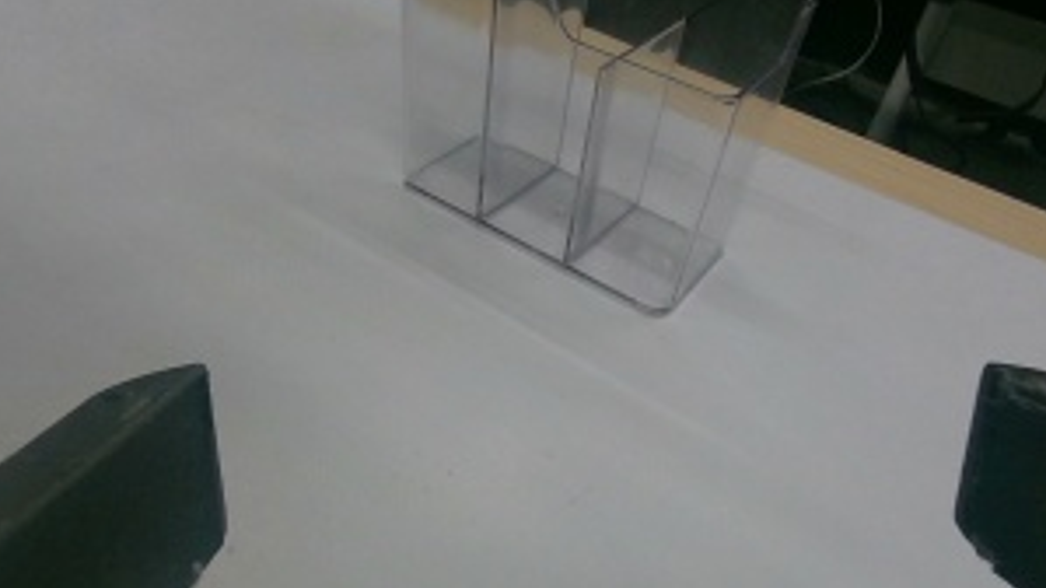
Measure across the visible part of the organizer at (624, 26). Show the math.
True size ~ 13.2 cm
Edges: (403, 30), (750, 160)
Size in pixels = sqrt((750 - 403)**2 + (160 - 30)**2) = 371 px
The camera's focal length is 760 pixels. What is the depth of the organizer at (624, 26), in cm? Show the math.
Distance = focal length * true size / size in pixels = 760 * 13.2 / 371 = 27.0 cm
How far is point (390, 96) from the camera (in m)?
0.38
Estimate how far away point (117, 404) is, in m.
0.08
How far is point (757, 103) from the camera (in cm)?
23.5
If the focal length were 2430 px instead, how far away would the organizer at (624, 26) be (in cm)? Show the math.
Distance = focal length * true size / size in pixels = 2430 * 13.2 / 371 = 86.5 cm
